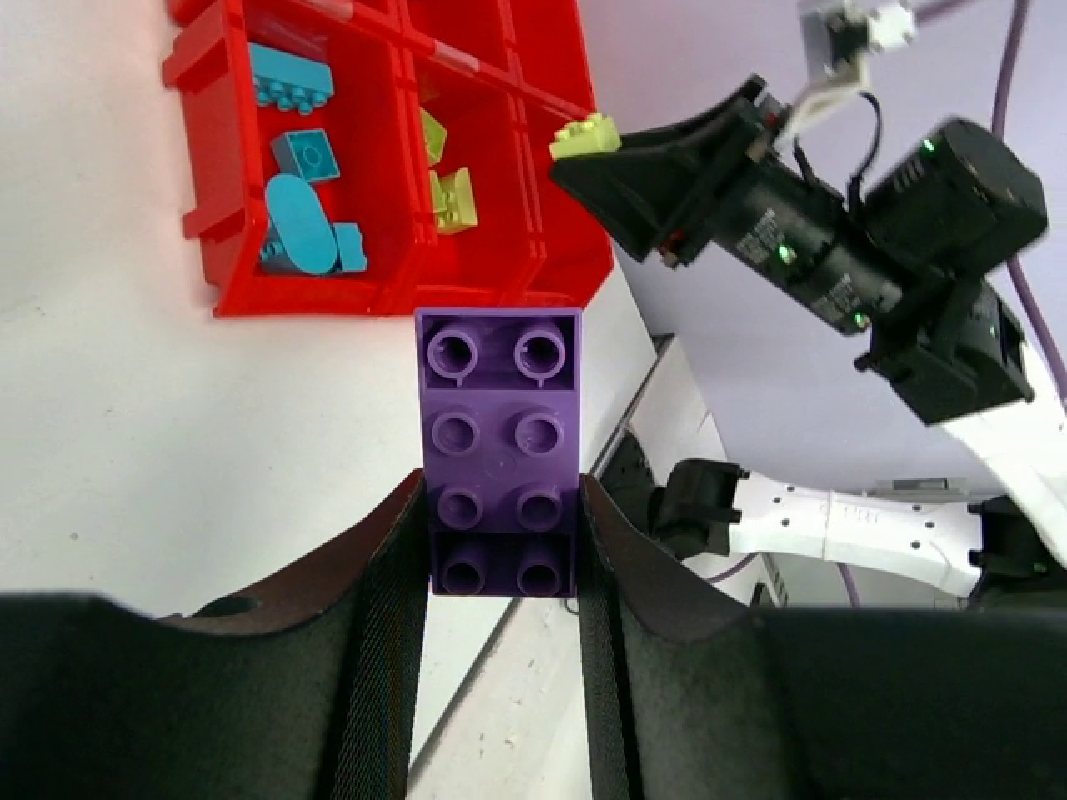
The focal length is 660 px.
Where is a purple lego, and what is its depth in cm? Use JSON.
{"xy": [497, 367], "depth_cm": 12.9}
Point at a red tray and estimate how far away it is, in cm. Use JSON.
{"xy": [497, 67], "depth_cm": 50.4}
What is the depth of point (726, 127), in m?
0.322
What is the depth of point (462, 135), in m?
0.530
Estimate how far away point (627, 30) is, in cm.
65.3
